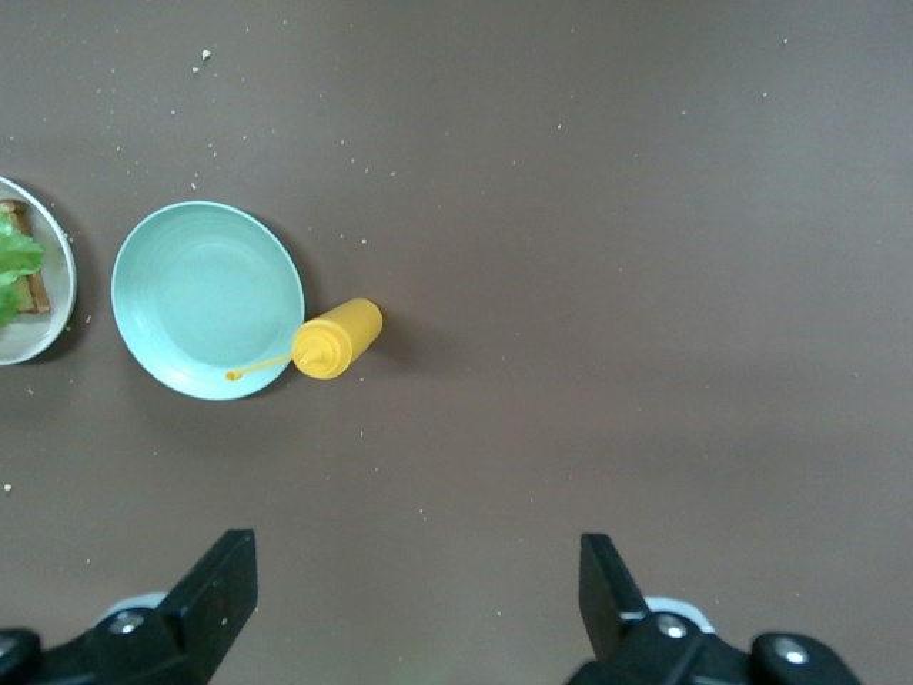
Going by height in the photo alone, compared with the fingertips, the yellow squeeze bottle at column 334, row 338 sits higher.
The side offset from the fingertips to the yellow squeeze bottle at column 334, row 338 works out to 0.085 metres left.
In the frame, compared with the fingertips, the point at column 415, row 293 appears higher.
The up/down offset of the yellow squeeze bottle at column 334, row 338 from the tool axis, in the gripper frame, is 0.033 metres up.
